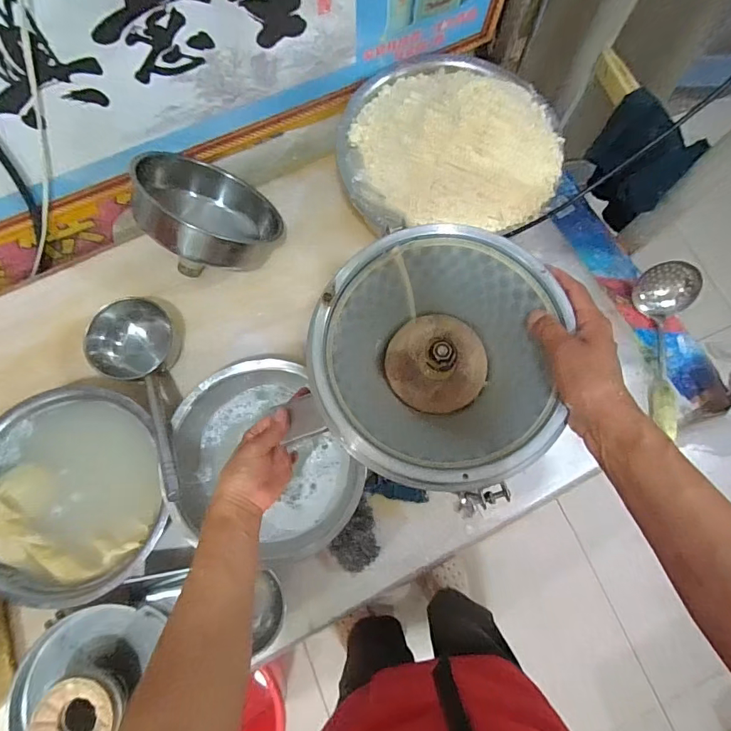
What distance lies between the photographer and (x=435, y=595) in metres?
1.138

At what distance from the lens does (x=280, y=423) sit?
19.60 inches

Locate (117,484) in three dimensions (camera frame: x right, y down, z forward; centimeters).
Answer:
(-40.0, 19.2, 71.4)

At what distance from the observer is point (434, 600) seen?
112.4cm

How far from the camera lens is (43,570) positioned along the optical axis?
2.171 feet

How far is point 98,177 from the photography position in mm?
799

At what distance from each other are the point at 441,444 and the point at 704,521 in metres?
0.189

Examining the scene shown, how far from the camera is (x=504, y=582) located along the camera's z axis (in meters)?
1.262

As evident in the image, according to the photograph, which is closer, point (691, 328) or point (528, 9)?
point (528, 9)

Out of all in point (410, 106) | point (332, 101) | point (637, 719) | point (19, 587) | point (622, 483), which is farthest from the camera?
point (637, 719)

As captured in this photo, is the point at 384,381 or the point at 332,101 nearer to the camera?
the point at 384,381

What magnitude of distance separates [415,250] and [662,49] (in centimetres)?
120.4

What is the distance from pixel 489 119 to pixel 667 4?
2.531ft

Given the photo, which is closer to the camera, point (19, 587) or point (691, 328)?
point (19, 587)

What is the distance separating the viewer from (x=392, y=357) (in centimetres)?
46.2

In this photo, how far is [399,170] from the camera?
76.4 cm

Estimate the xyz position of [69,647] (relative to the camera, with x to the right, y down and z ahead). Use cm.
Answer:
(-43.8, 41.9, 65.7)

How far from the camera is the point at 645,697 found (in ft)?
3.783

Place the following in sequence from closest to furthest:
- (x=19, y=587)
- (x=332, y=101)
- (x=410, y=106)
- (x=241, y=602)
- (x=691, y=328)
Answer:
(x=241, y=602) → (x=19, y=587) → (x=410, y=106) → (x=332, y=101) → (x=691, y=328)

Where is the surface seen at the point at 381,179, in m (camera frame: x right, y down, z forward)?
(0.028, -0.327, 0.779)

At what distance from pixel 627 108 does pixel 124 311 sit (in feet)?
3.089

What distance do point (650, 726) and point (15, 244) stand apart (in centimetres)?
185.1

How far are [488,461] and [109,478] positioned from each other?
0.631 metres
